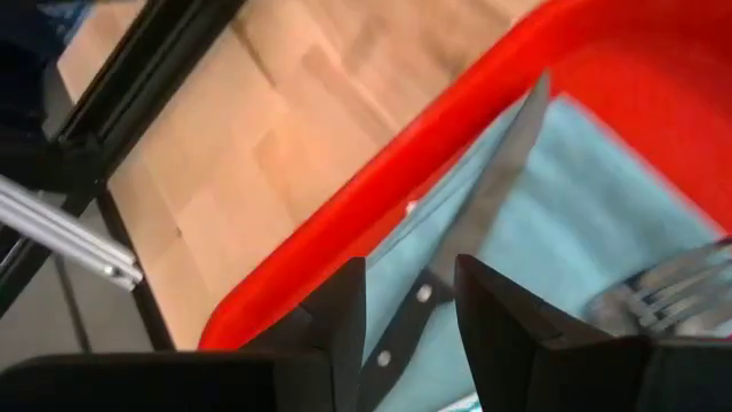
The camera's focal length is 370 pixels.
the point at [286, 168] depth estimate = 24.9 centimeters
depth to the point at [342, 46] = 24.2 centimeters
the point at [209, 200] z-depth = 27.7 centimeters
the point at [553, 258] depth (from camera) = 16.8 centimeters
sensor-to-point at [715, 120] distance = 15.3 centimeters
